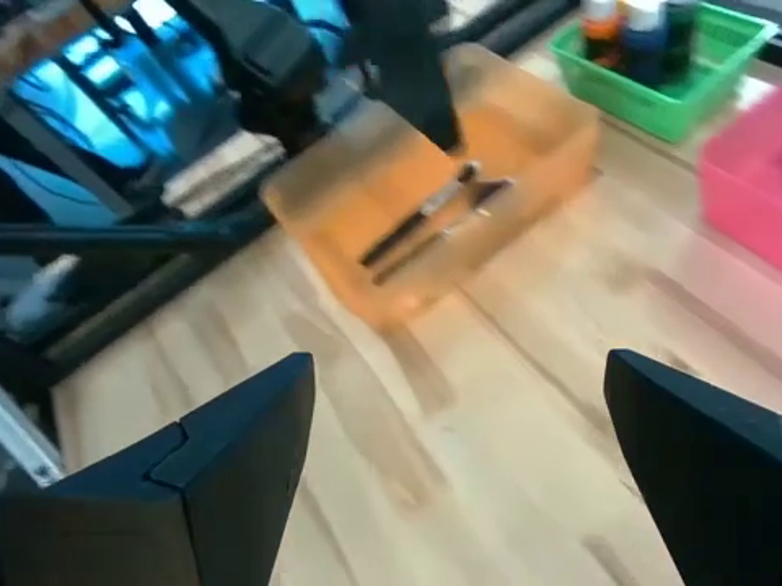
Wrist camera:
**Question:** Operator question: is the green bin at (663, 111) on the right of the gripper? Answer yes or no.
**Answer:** yes

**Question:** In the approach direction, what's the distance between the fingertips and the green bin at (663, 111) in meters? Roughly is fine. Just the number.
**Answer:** 0.36

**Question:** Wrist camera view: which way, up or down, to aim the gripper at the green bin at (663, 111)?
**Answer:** up

